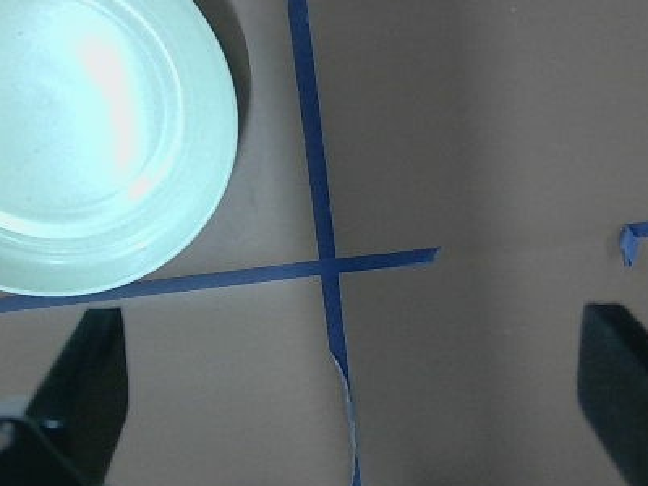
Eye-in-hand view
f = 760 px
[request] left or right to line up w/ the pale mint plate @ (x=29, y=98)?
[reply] For alignment with the pale mint plate @ (x=29, y=98), the direction of travel is left.
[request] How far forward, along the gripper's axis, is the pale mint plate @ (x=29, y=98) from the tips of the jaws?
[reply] Only counting the approach direction, the pale mint plate @ (x=29, y=98) is forward of the fingertip plane by 227 millimetres.
